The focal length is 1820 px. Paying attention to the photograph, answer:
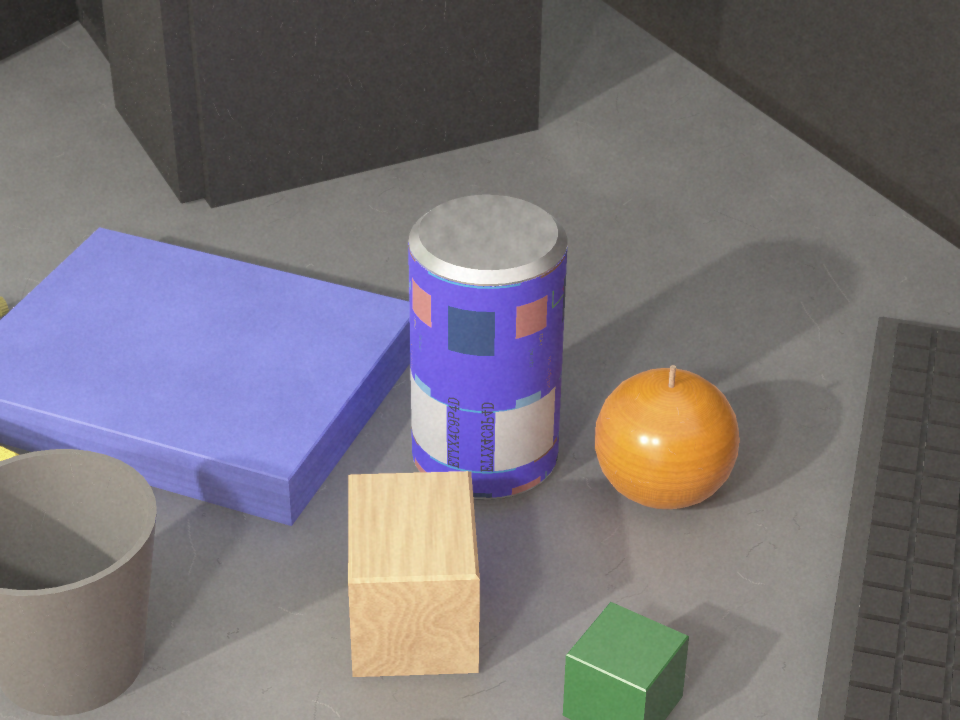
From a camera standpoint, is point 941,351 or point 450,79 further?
point 450,79

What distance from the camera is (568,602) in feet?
2.465

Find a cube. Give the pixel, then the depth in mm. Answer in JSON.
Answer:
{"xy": [625, 669], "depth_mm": 674}

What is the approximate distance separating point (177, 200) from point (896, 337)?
396mm

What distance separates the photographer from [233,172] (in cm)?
98.8

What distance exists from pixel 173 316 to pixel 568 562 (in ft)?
0.763

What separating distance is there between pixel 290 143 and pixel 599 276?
18.9 centimetres

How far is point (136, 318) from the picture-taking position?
0.864 m

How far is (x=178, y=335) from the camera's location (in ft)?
2.800

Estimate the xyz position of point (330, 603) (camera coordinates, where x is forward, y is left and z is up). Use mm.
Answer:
(749, 62, -100)

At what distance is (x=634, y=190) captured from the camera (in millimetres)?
1014

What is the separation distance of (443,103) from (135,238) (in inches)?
8.05

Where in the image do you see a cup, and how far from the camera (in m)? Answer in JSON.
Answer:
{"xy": [62, 544], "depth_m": 0.726}

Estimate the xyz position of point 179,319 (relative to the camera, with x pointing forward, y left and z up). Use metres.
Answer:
(0.864, 0.143, 0.019)

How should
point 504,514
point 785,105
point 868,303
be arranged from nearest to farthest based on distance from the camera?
point 504,514 < point 868,303 < point 785,105

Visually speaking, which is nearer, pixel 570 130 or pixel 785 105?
pixel 570 130

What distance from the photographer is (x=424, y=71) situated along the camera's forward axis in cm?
100.9

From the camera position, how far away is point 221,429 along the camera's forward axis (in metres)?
0.797

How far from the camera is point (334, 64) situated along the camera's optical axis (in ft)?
3.214
